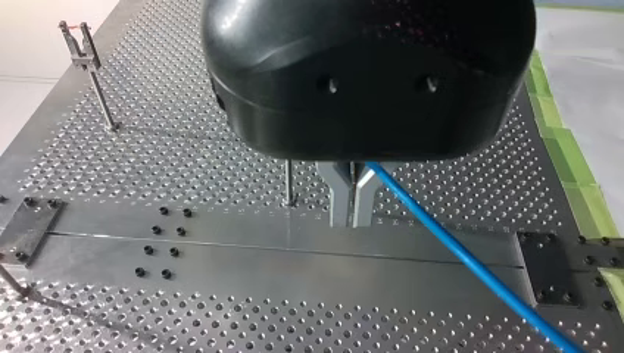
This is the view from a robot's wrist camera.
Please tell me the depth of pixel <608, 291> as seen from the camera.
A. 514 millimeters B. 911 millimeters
A
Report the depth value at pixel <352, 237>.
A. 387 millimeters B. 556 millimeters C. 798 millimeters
B
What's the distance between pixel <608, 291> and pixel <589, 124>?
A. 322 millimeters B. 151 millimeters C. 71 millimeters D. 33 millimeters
A
